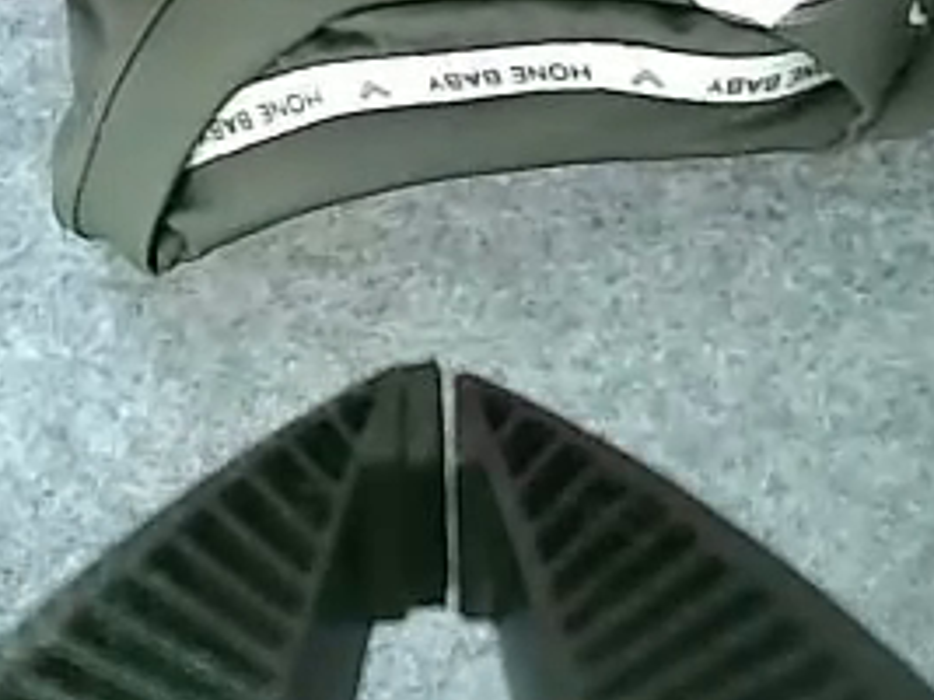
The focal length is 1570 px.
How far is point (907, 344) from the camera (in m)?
0.27
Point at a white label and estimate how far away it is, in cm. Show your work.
Pixel: (320, 92)
Edges: (210, 120), (804, 54)
Span in pixels = sqrt((804 - 210)^2 + (120 - 54)^2) = 598 px
Actual span ≈ 9.7 cm
Distance from the camera = focal length * actual span / span in pixels = 1570 * 9.7 / 598 = 25.5 cm
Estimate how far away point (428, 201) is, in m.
0.28
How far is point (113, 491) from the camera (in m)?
0.30
